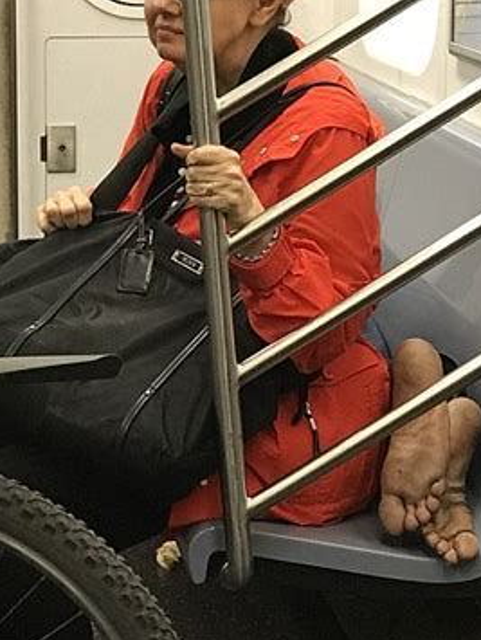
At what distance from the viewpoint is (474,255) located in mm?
2762

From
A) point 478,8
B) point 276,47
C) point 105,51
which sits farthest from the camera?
point 105,51

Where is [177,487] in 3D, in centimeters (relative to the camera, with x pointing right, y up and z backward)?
(-9, -24, -232)

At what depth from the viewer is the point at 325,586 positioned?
242 cm

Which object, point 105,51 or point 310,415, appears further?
point 105,51

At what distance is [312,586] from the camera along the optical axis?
95.6 inches

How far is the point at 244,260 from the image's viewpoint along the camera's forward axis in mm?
2278

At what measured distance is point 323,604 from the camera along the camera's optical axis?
3523 millimetres

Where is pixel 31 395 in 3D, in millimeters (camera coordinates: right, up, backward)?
(-294, -106, -2297)

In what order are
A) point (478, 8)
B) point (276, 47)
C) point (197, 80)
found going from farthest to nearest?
point (478, 8), point (276, 47), point (197, 80)

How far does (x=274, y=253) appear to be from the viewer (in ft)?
7.50

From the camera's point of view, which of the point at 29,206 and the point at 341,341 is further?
the point at 29,206

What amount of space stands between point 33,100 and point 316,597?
139 centimetres

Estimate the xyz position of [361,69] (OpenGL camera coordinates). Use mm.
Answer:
(305, 633, -4107)

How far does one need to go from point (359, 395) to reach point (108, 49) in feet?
5.79

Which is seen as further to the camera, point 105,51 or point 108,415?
point 105,51

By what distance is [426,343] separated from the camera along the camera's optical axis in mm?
2616

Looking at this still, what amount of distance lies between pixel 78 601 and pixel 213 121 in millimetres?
655

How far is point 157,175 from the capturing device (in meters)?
2.63

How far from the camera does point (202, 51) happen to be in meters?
2.14

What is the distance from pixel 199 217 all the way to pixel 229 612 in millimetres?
1402

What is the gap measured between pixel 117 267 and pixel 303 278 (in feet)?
0.88

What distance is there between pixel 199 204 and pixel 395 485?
572 mm
